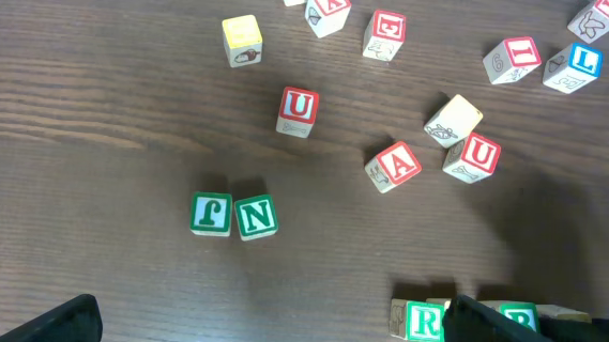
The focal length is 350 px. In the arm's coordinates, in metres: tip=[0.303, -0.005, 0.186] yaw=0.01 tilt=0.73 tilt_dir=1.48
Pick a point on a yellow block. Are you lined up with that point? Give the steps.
Yellow block: pixel (241, 28)
Spot straight below the gripper: (246, 296)
Offset right in the image ≈ -0.011 m
Offset up in the image ≈ 0.227 m
Image right, in the arm's axes = (cos(yaw), sin(yaw)) = (cos(0.01), sin(0.01)) = (1.000, 0.010)
Image up, in the arm's axes = (-sin(yaw), cos(yaw)) = (-0.010, 1.000)
Move = offset right × image right + offset up × image up = -0.011 × (1.000, 0.010) + 0.227 × (-0.010, 1.000) = (-0.013, 0.227) m
Goal = tip + move = (0.303, -0.005) + (-0.013, 0.227) = (0.290, 0.222) m
Length of the move = √((-0.013)² + 0.227²) = 0.227 m
Lined up (within 0.02 m)? 0.227 ≥ 0.02, so no
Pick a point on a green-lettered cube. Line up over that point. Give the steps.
Green-lettered cube: pixel (210, 212)
Spot straight below the gripper: (246, 296)
Offset right in the image ≈ -0.029 m
Offset up in the image ≈ 0.062 m
Image right, in the arm's axes = (cos(yaw), sin(yaw)) = (cos(0.01), sin(0.01)) = (1.000, 0.010)
Image up, in the arm's axes = (-sin(yaw), cos(yaw)) = (-0.010, 1.000)
Move = offset right × image right + offset up × image up = -0.029 × (1.000, 0.010) + 0.062 × (-0.010, 1.000) = (-0.030, 0.062) m
Goal = tip + move = (0.303, -0.005) + (-0.030, 0.062) = (0.273, 0.057) m
Length of the move = √((-0.030)² + 0.062²) = 0.069 m
Lined up already (within 0.02 m)? 0.069 ≥ 0.02, so no
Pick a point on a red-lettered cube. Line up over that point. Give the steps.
Red-lettered cube: pixel (393, 166)
Spot straight below the gripper: (246, 296)
Offset right in the image ≈ 0.118 m
Offset up in the image ≈ 0.104 m
Image right, in the arm's axes = (cos(yaw), sin(yaw)) = (cos(0.01), sin(0.01)) = (1.000, 0.010)
Image up, in the arm's axes = (-sin(yaw), cos(yaw)) = (-0.010, 1.000)
Move = offset right × image right + offset up × image up = 0.118 × (1.000, 0.010) + 0.104 × (-0.010, 1.000) = (0.117, 0.105) m
Goal = tip + move = (0.303, -0.005) + (0.117, 0.105) = (0.420, 0.100) m
Length of the move = √(0.117² + 0.105²) = 0.157 m
Lined up already (within 0.02 m)? 0.157 ≥ 0.02, so no
